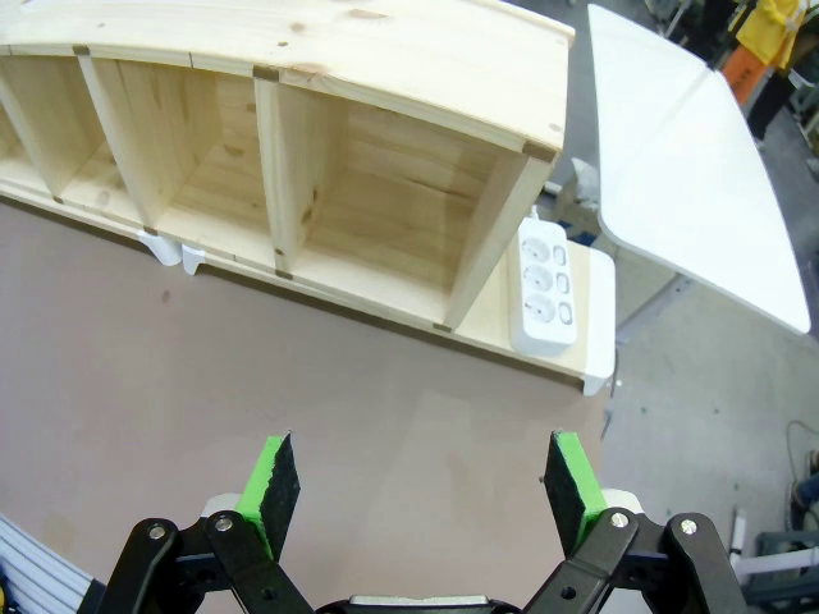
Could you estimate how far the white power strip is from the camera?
~0.526 m.
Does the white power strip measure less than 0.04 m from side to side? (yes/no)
No.
